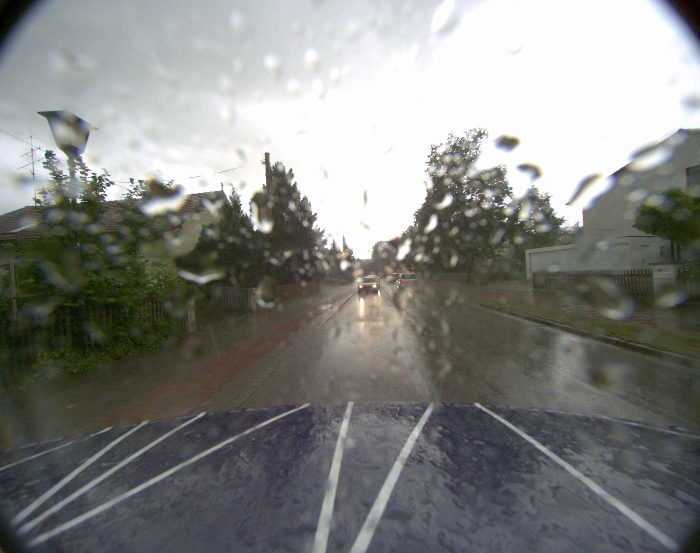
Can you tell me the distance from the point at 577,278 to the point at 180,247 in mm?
19131

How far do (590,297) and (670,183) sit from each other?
54.0 ft

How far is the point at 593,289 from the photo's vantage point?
971cm

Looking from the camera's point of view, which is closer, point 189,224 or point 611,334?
point 611,334

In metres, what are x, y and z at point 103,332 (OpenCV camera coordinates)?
(-4.62, 0.98, 4.57)

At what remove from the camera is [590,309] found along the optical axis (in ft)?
32.5

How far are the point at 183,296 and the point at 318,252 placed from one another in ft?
45.6

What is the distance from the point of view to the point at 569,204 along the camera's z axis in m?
22.5

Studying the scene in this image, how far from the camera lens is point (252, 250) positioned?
437 inches

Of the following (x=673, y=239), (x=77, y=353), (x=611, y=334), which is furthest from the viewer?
(x=673, y=239)

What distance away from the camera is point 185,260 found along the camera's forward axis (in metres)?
13.6

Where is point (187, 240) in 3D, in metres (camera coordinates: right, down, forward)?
(-9.19, -2.15, 13.80)

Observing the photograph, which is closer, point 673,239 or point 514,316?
point 514,316

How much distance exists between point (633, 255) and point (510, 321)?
14.2m

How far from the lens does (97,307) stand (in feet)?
14.6

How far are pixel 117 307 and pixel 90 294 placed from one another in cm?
49

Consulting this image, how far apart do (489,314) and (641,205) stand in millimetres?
9901

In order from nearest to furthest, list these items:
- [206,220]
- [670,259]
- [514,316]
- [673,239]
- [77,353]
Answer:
[77,353] < [514,316] < [673,239] < [206,220] < [670,259]

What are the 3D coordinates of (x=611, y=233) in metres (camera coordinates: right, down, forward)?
(21.34, -3.69, 20.14)

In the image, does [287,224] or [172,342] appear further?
[287,224]

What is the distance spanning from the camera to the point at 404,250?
5044 centimetres

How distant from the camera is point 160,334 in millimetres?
5641

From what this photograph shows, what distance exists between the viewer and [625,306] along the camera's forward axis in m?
8.45
